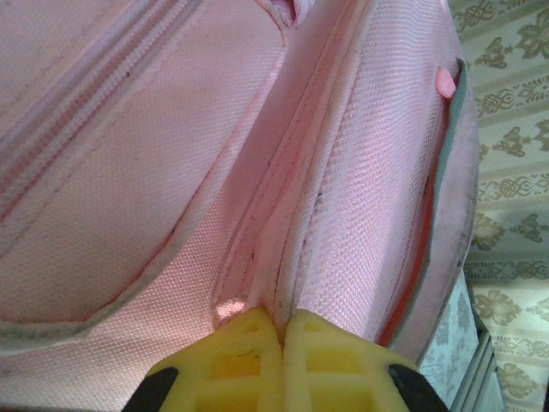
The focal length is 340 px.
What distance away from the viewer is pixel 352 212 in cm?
11.5

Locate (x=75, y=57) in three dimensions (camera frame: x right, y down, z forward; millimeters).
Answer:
(-61, -45, 100)

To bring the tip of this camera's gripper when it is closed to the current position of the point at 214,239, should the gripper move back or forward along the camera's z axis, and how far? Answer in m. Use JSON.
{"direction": "forward", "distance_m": 0.032}

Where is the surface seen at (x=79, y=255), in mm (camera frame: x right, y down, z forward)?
(-59, 15, 99)

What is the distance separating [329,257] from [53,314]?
3.27 inches

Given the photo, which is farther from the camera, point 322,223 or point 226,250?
point 226,250

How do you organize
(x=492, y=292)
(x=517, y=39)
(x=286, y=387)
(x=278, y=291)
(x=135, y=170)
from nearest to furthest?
(x=286, y=387)
(x=278, y=291)
(x=135, y=170)
(x=517, y=39)
(x=492, y=292)

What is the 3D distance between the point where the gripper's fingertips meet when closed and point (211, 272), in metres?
0.04

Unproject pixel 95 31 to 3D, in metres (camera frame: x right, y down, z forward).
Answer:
(-0.057, -0.055, 0.103)

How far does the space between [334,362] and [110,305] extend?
72 mm

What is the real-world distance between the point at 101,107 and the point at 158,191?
1.23 inches

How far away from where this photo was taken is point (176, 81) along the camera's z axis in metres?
0.12

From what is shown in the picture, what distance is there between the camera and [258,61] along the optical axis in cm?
13.9

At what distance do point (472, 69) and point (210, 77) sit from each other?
56.3cm

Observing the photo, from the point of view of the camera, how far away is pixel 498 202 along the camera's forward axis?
55.3 cm

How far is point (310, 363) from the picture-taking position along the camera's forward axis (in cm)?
7.2

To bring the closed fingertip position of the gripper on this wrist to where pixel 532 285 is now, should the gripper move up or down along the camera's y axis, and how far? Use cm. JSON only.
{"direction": "down", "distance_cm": 9.6}

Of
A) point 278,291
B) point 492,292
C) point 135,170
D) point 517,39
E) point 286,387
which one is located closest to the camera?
point 286,387

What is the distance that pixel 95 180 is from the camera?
10.2 centimetres

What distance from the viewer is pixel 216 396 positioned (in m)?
0.06

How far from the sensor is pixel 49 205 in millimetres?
94

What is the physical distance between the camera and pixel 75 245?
3.89 inches

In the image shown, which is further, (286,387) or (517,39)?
(517,39)

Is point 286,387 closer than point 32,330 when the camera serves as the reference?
Yes

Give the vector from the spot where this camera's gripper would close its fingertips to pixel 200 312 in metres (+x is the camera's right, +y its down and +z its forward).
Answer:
(-0.030, 0.005, 0.029)

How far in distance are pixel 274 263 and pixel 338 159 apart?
0.04 metres

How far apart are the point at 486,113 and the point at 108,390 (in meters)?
0.62
